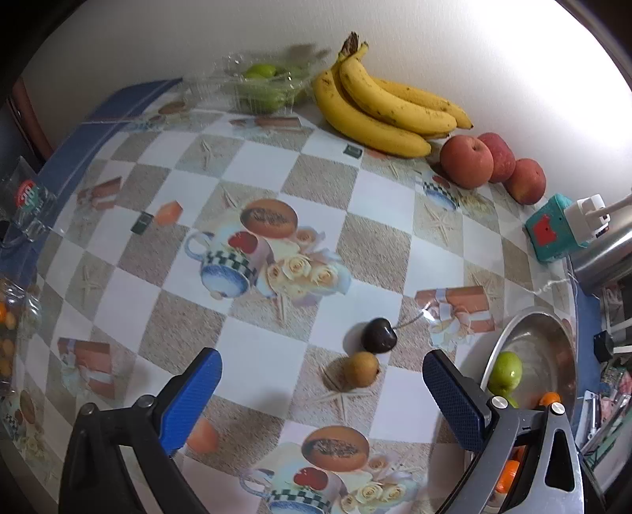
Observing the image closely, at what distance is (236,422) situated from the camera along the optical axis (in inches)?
5.97

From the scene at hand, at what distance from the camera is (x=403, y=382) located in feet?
0.586

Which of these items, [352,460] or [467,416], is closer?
[467,416]

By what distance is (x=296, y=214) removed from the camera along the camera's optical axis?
21.6 cm

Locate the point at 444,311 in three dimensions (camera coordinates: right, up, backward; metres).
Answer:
(0.116, -0.031, -0.203)

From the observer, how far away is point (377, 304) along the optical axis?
0.198 meters

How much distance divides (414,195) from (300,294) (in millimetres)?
166

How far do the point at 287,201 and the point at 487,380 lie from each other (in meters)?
0.239

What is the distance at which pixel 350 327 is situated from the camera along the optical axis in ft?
0.620

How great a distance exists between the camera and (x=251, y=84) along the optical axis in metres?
0.225

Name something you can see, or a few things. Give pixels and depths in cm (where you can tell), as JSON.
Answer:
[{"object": "steel bowl", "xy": [553, 328]}, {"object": "dark cherry", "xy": [379, 335], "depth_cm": 16.9}, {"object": "small brown fruit", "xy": [360, 369], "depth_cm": 15.7}, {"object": "glass", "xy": [28, 206]}]

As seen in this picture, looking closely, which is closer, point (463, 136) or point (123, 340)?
point (123, 340)

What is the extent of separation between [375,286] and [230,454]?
7.18 inches

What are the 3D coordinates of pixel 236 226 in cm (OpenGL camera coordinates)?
(-7.5, 4.7, -20.6)

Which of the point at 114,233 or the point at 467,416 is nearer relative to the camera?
the point at 467,416

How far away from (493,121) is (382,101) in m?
0.226

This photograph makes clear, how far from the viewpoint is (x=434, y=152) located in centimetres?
28.7

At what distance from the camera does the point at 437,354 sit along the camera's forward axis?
0.099 meters
